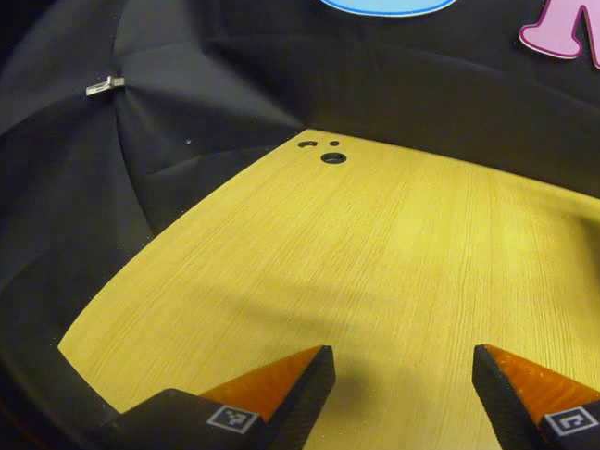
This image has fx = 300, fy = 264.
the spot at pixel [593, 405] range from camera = 4.0 centimetres
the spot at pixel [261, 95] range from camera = 67.8 centimetres
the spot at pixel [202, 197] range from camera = 81.0 centimetres
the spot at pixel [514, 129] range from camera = 44.6 centimetres
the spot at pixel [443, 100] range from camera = 48.7 centimetres
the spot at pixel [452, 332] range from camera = 26.8 centimetres
